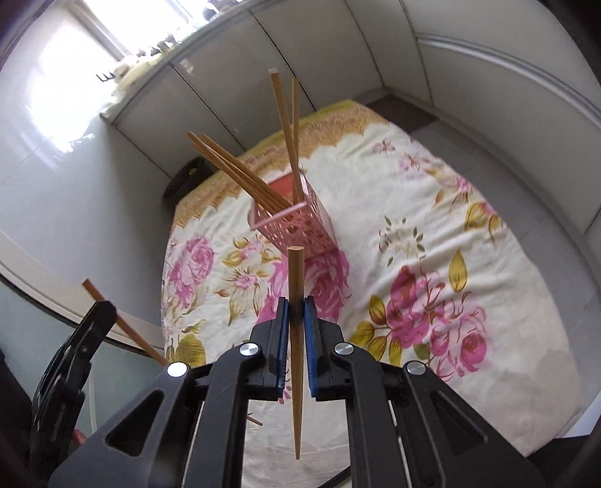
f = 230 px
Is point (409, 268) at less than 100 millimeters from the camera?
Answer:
Nope
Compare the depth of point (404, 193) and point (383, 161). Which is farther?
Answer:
point (383, 161)
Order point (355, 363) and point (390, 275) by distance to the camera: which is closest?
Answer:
point (355, 363)
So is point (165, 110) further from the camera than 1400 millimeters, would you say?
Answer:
Nope
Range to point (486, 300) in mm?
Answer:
181
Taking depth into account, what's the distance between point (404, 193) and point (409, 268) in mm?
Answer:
121
